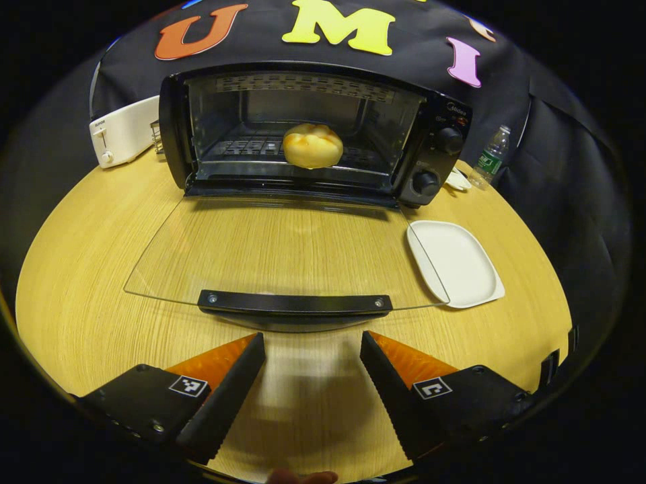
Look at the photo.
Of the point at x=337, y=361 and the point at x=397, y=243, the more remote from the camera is the point at x=397, y=243.
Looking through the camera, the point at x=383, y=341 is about 12.1 cm away.
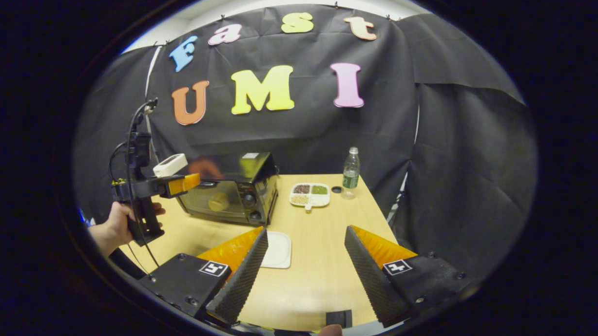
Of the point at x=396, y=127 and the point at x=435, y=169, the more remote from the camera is the point at x=396, y=127.
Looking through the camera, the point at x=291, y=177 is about 76.5 cm away.
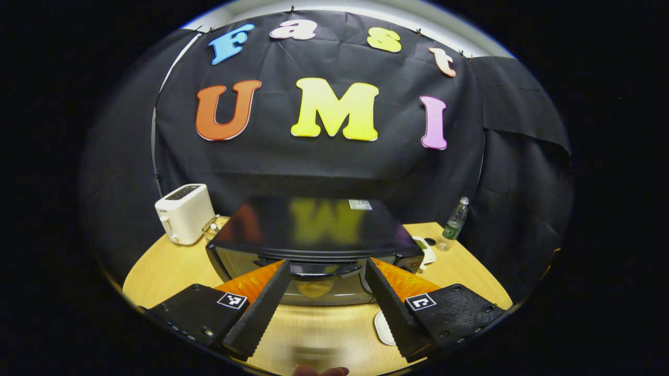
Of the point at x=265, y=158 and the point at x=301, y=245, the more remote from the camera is the point at x=265, y=158.
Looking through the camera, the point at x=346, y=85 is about 52.1 cm away.
